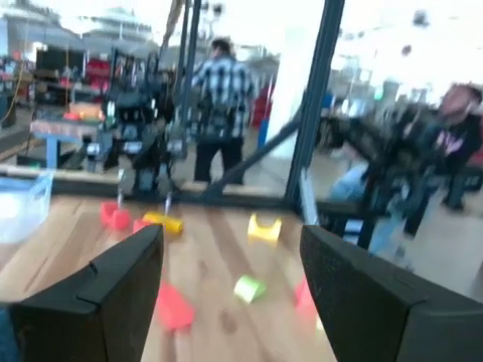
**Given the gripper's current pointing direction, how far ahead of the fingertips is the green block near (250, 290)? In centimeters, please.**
Roughly 26.6 cm.

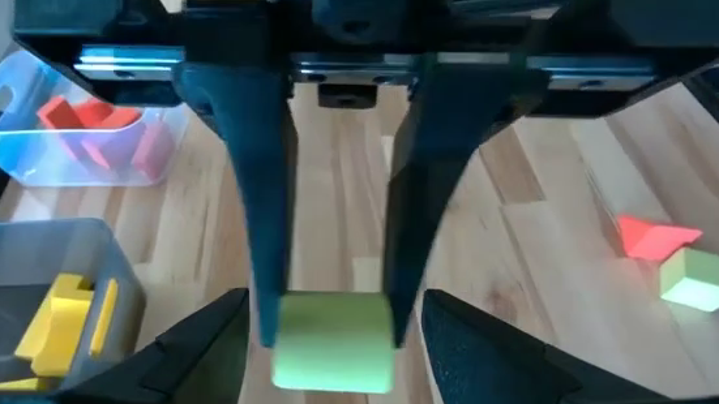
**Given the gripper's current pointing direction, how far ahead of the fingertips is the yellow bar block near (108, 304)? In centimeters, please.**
Roughly 15.9 cm.

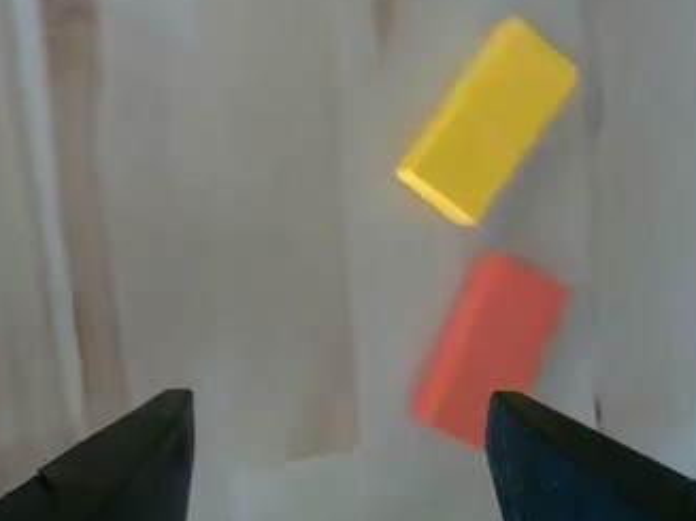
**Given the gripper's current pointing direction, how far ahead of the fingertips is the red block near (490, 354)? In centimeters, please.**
Roughly 11.3 cm.

